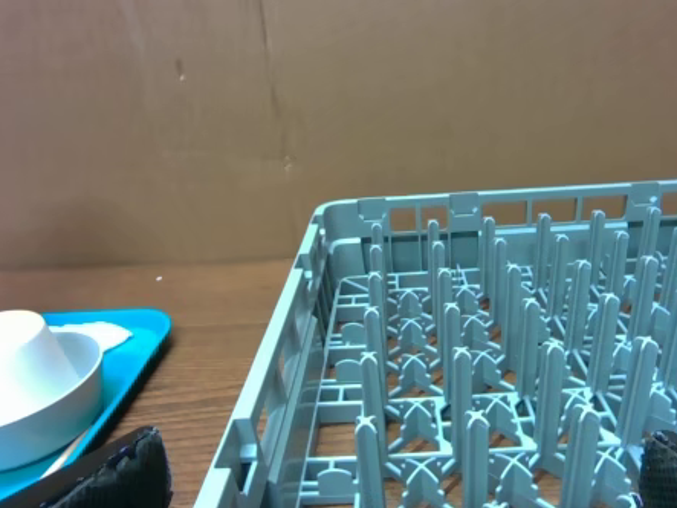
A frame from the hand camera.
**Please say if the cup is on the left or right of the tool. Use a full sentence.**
In the photo, the cup is found to the left of the gripper.

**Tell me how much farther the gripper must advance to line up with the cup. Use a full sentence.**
The remaining forward travel before the fingers are even with the cup is 19.6 cm.

